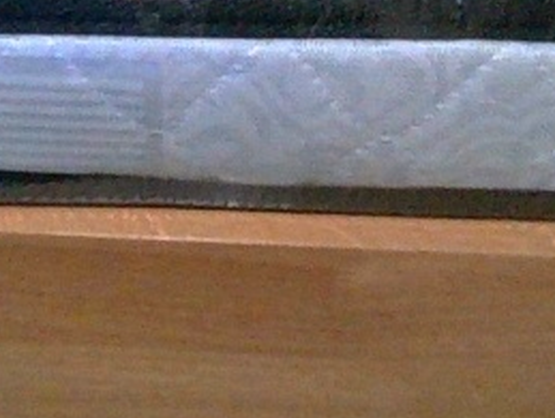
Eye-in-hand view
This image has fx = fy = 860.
distance from camera to the spot at pixel (541, 183) ... 12 inches
the spot at pixel (172, 108) distance from lens ... 11 inches
camera-to-spot at pixel (226, 163) distance ... 11 inches
measured distance the spot at pixel (412, 236) to the spot at pixel (541, 183) ... 2 inches
Distance (the spot at pixel (226, 163), the spot at pixel (455, 91)) ... 3 inches
the spot at pixel (99, 170) camera depth ... 11 inches
range to the spot at pixel (429, 344) ... 12 inches
